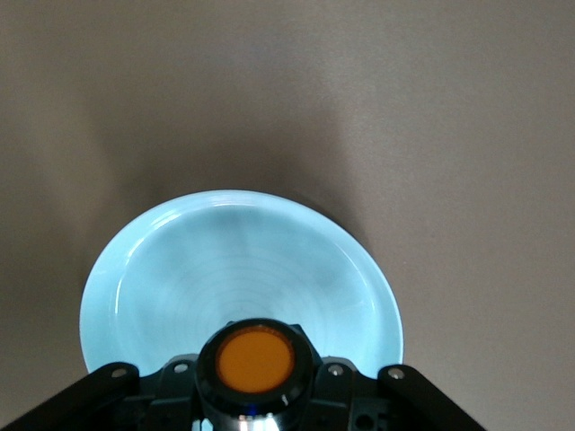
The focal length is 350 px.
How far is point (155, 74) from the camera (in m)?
0.180
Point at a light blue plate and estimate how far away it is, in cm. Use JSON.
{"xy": [208, 259], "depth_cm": 19.9}
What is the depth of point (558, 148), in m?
0.179
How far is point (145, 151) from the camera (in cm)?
19.0
